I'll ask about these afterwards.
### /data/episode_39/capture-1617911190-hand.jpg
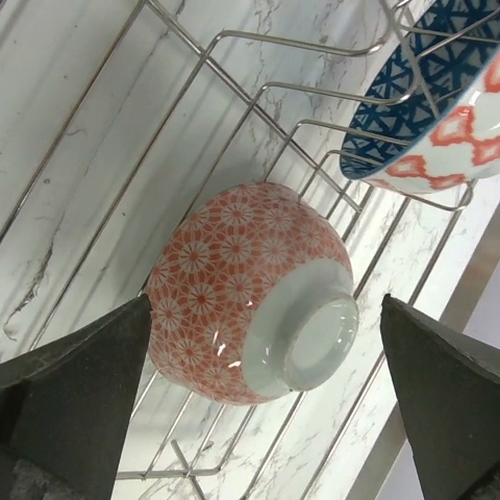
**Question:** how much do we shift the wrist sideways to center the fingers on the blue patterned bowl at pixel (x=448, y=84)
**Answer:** 101 mm to the right.

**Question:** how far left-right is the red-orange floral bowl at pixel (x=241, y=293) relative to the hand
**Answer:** 9 mm to the left.

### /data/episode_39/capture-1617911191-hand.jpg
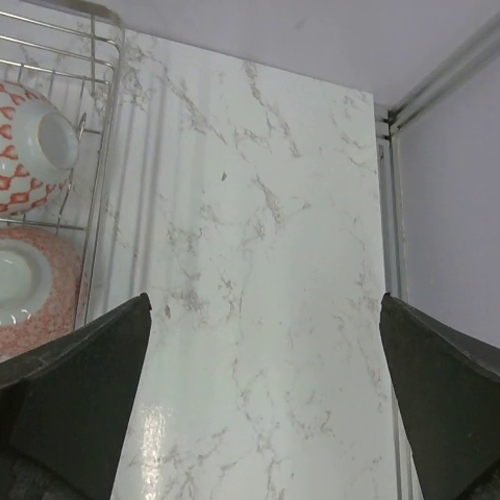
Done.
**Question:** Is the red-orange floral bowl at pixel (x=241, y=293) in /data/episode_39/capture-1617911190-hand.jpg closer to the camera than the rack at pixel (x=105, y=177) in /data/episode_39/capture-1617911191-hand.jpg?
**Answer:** Yes.

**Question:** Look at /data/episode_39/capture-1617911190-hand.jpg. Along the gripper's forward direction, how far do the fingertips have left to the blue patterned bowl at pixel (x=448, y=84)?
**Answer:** 131 mm.

